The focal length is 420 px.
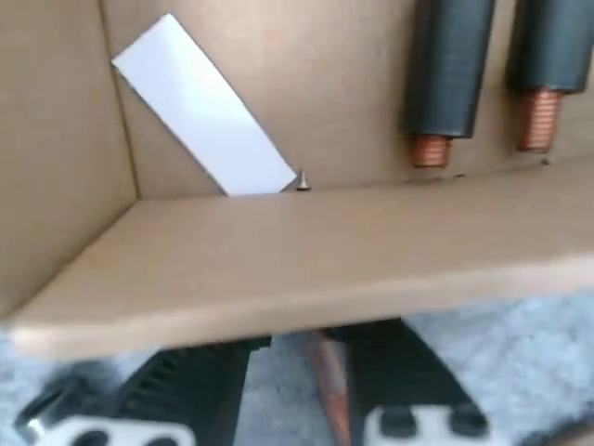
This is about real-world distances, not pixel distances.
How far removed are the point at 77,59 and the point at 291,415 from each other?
113mm

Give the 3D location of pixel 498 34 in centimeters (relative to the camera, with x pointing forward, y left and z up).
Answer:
(11.1, -5.4, 5.0)

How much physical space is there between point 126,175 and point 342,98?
58 millimetres

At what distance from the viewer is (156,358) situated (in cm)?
9.5

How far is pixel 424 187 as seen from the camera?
0.11 metres

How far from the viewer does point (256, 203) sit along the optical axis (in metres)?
0.10

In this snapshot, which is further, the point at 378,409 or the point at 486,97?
the point at 486,97

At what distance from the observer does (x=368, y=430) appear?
0.235 feet

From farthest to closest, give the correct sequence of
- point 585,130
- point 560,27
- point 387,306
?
point 585,130, point 560,27, point 387,306

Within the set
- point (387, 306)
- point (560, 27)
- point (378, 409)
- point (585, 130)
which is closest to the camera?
point (387, 306)

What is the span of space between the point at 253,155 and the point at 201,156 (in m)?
0.01

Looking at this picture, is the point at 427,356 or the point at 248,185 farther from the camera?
the point at 248,185

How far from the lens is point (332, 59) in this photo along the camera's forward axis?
10.8cm

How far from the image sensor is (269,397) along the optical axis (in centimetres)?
13.0

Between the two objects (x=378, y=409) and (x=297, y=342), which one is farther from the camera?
(x=297, y=342)

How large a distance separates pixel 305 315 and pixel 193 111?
0.07m

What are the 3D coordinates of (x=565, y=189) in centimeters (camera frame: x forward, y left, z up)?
(9.1, -5.9, 0.7)

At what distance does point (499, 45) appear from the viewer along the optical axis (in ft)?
0.37

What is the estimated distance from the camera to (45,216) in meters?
0.07

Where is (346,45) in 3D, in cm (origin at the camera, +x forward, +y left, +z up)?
(10.7, -1.3, 4.5)

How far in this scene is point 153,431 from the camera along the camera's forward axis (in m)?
0.07

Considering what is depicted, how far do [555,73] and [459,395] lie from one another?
0.08 m

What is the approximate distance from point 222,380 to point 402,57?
0.09 metres
